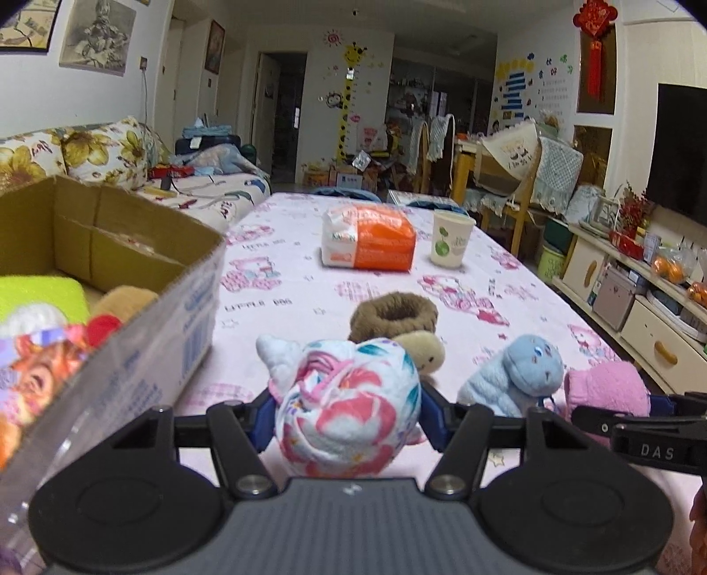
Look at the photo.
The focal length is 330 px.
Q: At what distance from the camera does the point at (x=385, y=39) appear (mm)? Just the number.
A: 2822
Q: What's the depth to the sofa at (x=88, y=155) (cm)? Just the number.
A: 80.4
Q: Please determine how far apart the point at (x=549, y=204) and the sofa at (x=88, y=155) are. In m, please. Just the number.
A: 2.141
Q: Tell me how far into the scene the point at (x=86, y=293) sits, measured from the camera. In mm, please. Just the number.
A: 218
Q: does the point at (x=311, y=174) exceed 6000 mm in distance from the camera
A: No
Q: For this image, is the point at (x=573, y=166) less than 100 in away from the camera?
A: Yes
